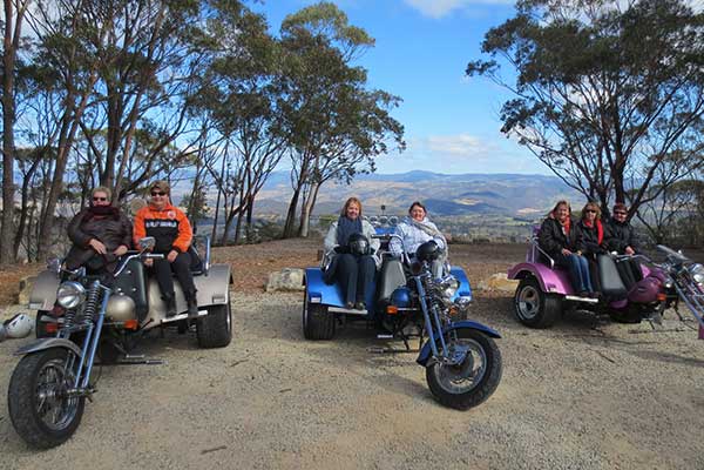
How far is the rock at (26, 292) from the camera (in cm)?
751.6
